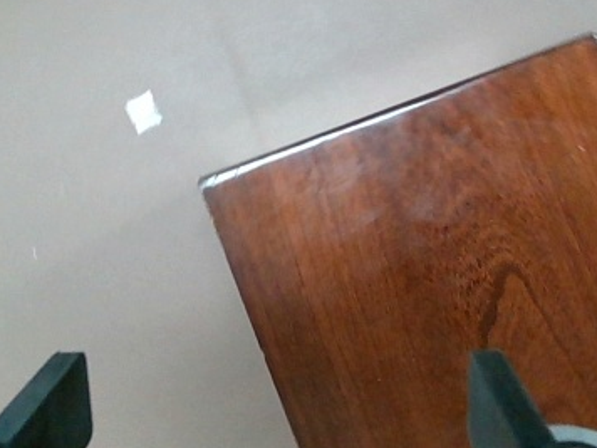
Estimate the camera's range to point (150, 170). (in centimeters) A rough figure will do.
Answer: Approximately 60 centimeters.
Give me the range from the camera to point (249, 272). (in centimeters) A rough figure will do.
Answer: 39 centimeters from the camera.
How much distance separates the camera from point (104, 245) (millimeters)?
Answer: About 603 millimeters.
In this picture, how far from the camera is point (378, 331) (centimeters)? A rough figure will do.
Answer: 40 centimeters or so.
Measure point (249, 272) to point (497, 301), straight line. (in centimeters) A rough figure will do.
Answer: About 15 centimeters.
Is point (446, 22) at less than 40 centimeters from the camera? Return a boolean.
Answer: false
